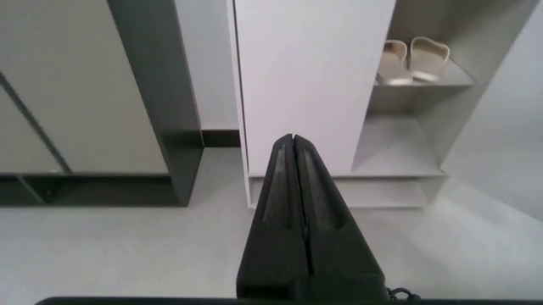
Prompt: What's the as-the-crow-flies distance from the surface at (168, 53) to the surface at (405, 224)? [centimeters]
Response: 71.5 centimeters

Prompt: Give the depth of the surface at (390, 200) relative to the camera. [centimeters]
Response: 75.8 centimeters

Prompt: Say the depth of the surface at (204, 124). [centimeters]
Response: 89.5 centimeters

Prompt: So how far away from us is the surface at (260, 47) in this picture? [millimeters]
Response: 458 millimeters

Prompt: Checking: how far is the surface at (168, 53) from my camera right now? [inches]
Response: 24.7 inches

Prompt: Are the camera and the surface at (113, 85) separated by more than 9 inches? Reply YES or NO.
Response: YES

